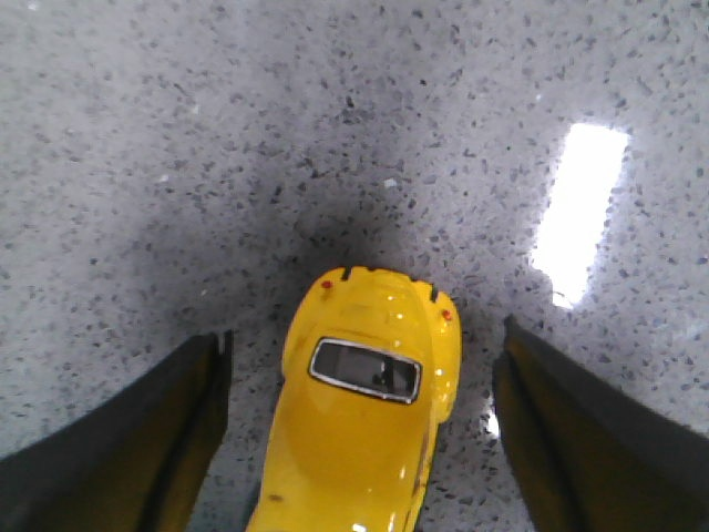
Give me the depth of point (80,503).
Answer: Roughly 6.4 centimeters.
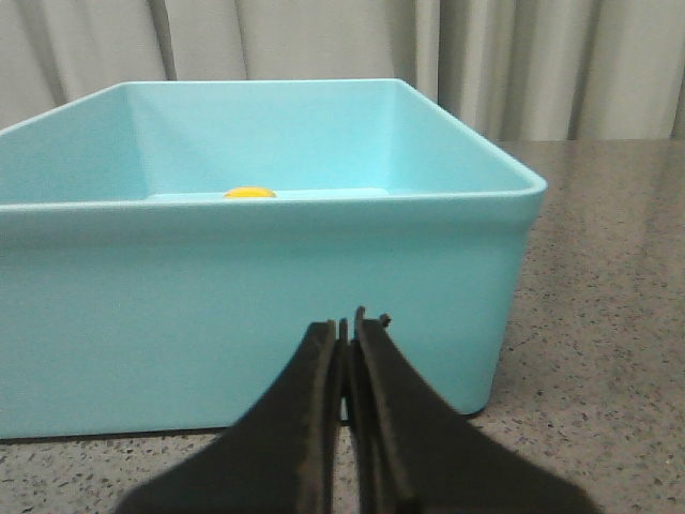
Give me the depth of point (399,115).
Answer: Roughly 43.7 centimeters.
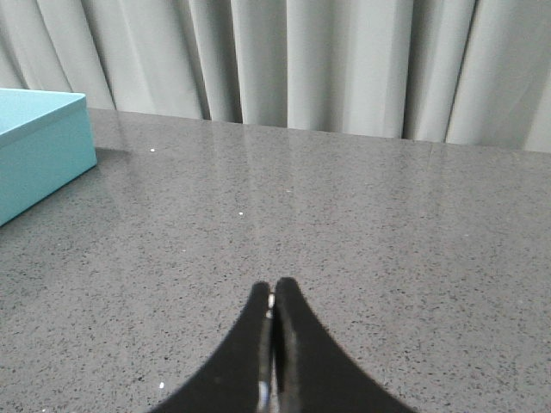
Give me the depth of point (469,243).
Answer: Roughly 42.0 centimeters.
